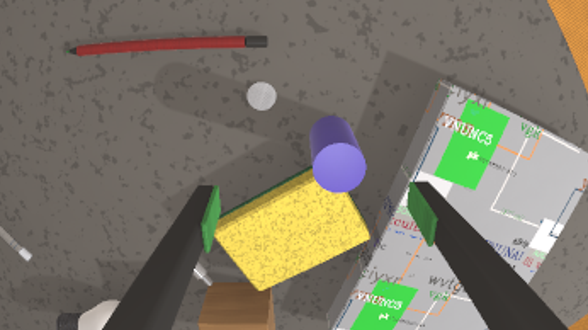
Input: how far in front of the tool tip is the sponge at pixel (x=289, y=230), along the approach
Use centimetres.
Output: 10.6 centimeters
Input: Say the move that gets the fingers lined up with the cube at pixel (x=238, y=327). Use centimetres.
Output: left by 4.2 centimeters, down by 14.3 centimeters
Input: The cube at pixel (x=238, y=327): how far in front of the fingers, along the direction the hand points? Use centimetres.
Output: 8.1 centimeters
Input: If the jaws kept going straight ahead, would they pass within 1 centimeter of the cylinder?
Output: no
Input: What is the current distance between the fingertips and the pen at pixel (x=170, y=45)? Use centimetres.
Output: 15.5 centimeters
Input: What 3D move, in the hand's own frame, puts the fingertips on the bulb? Use centimetres.
Output: left by 17.5 centimeters, down by 17.0 centimeters, forward by 10.1 centimeters
Input: What lateral and vertical jog brings the TCP onto the line toward the sponge at pixel (x=289, y=230)? Use centimetres.
Output: left by 0.6 centimeters, down by 7.8 centimeters
Input: How far to go forward till I'm level with the book? Use centimetres.
Output: 10.2 centimeters
